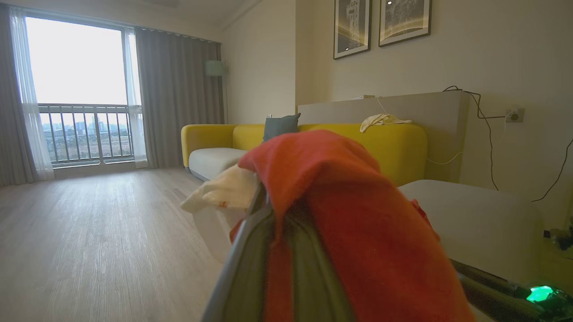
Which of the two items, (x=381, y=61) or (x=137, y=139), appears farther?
(x=137, y=139)

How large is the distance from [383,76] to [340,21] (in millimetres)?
790

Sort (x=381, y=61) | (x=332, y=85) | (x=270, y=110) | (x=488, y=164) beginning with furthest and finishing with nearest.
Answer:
(x=270, y=110), (x=332, y=85), (x=381, y=61), (x=488, y=164)

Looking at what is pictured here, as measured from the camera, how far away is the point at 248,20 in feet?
9.604

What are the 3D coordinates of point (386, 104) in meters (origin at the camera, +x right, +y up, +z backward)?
(0.732, 0.362, -1.580)

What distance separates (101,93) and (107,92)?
0.071 meters

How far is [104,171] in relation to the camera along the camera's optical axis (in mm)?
2807

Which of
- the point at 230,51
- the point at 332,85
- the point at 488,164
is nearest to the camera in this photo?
the point at 488,164

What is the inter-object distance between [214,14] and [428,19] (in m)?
2.805

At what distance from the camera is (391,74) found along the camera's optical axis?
1.789 meters

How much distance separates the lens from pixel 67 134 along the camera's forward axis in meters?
2.623

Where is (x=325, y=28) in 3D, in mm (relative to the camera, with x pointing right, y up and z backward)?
(430, 1339, -2295)

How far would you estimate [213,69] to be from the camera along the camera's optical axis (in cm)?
342.9

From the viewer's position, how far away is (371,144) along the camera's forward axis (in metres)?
1.429

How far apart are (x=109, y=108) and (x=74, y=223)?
2049 millimetres

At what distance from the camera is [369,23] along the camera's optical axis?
75.49 inches

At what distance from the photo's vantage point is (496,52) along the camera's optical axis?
1.233 m

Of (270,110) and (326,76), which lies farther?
(270,110)

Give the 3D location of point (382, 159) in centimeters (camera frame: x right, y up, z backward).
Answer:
(60.9, -3.2, -136.4)

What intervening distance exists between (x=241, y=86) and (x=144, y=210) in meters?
2.162

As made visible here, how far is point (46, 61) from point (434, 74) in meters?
4.059

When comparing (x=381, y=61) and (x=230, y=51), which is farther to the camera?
(x=230, y=51)

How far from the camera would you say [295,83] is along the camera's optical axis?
2319mm
